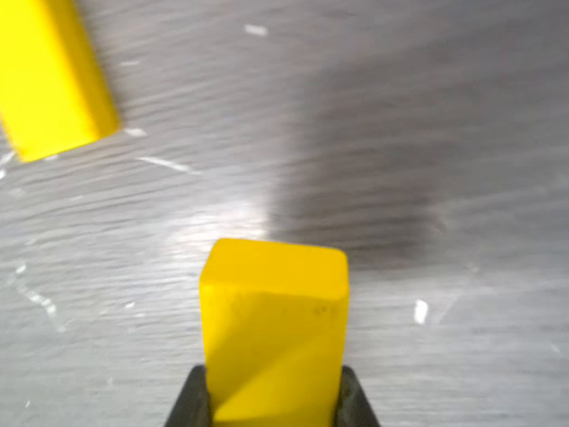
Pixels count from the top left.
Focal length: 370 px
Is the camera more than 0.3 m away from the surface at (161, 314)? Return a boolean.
false
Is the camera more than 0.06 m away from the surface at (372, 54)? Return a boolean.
true
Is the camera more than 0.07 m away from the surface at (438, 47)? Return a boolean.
true
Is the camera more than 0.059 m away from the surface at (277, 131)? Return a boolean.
true
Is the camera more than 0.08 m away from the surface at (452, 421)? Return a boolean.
true
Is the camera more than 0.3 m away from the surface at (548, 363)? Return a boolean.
false
